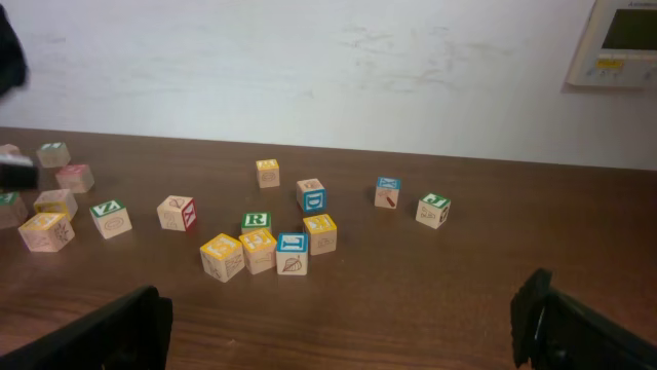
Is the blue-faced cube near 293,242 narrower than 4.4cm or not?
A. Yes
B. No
A
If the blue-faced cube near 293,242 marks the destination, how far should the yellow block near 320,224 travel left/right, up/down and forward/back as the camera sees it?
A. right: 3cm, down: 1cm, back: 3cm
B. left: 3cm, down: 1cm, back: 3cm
B
